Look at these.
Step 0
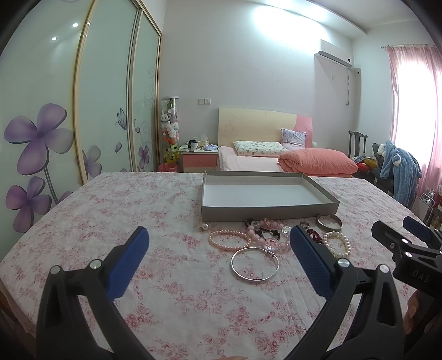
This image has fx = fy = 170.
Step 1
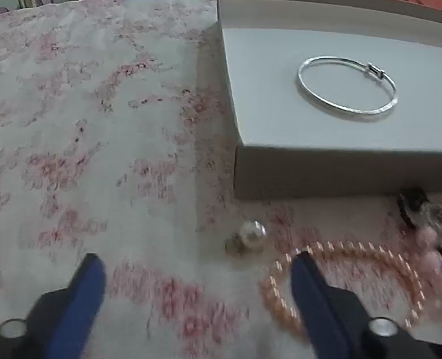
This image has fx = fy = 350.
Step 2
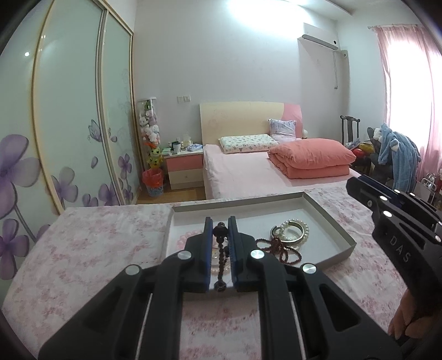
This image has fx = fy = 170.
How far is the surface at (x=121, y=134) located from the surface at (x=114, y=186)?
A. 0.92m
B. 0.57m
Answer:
B
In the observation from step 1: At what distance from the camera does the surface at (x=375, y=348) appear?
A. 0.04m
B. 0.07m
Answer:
B
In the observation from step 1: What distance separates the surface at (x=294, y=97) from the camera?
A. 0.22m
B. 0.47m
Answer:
A
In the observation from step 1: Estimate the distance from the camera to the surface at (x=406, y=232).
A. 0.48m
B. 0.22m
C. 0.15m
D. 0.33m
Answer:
C
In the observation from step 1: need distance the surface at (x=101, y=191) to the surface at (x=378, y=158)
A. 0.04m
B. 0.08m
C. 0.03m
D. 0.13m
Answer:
D
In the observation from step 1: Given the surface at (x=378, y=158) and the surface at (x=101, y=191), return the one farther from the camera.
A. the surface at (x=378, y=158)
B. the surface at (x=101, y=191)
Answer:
B
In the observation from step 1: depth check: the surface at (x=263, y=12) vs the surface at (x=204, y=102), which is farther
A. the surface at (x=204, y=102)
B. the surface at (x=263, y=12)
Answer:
B
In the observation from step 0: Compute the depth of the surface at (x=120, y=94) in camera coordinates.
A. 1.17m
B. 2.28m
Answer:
A
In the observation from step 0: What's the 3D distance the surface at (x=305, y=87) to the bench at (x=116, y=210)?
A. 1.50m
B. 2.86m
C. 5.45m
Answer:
B
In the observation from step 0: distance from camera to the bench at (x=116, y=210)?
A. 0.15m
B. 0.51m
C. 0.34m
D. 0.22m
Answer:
C
